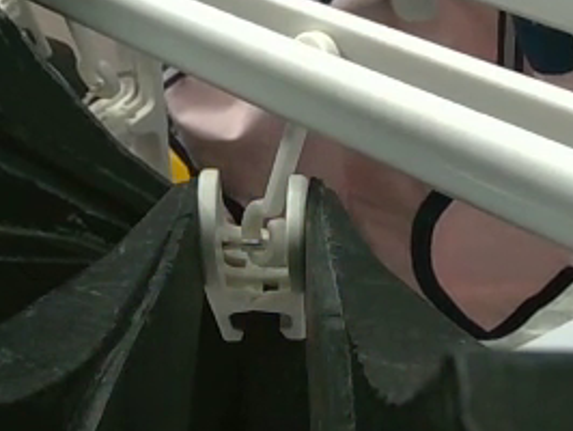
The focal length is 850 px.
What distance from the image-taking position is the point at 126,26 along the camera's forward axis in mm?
149

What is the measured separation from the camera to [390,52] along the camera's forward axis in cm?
13.4

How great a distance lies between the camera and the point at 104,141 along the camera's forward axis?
156 millimetres

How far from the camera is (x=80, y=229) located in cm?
15.6

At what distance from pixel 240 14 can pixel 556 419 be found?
0.393 ft

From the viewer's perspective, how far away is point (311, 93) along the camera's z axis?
132 mm

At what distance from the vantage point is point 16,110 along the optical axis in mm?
139

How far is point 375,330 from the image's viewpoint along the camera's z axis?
0.089 metres

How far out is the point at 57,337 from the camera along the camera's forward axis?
0.280 ft

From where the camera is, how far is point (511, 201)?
0.120 metres

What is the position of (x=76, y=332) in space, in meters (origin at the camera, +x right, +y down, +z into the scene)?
(-0.021, 0.012, 0.087)

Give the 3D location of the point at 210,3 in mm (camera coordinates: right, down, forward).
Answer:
(-14, -39, 151)

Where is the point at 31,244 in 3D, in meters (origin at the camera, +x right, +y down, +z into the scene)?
(-0.048, 0.005, 0.162)
